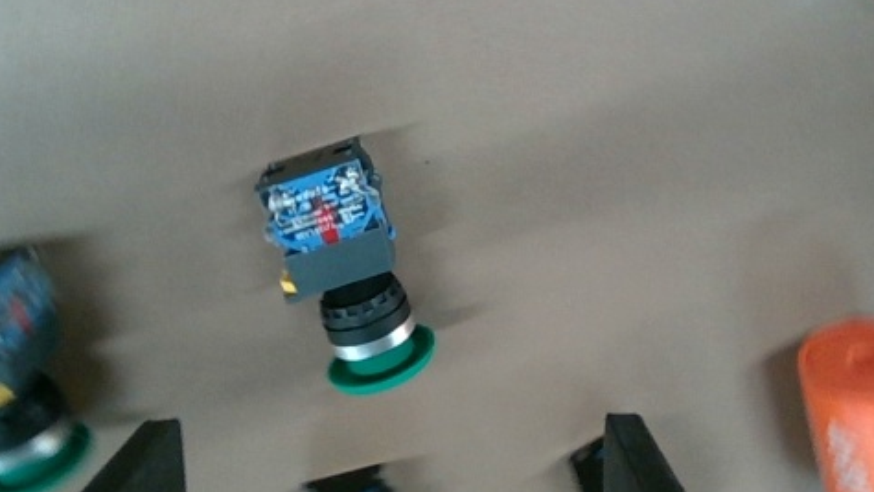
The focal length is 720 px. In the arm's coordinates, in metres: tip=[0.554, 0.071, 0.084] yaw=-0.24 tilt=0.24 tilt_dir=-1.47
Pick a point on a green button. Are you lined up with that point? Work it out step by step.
Green button: at (345, 264)
Where the gripper would land: (393, 288)
Gap right in the image: about -0.014 m
Gap up in the image: about 0.012 m
Image right, in the arm's axes = (cos(yaw), sin(yaw)) = (cos(-0.24), sin(-0.24)) = (0.971, -0.238)
Image up, in the arm's axes = (-sin(yaw), cos(yaw)) = (0.238, 0.971)
Move = gap right * image right + gap up * image up = -0.014 * (0.971, -0.238) + 0.012 * (0.238, 0.971) = (-0.011, 0.015) m
Goal = tip + move = (0.554, 0.071) + (-0.011, 0.015) = (0.543, 0.086) m
Distance to move = sqrt((-0.011)^2 + 0.015^2) = 0.019 m
Lined up (within 0.02 m)? 0.019 < 0.02, so yes
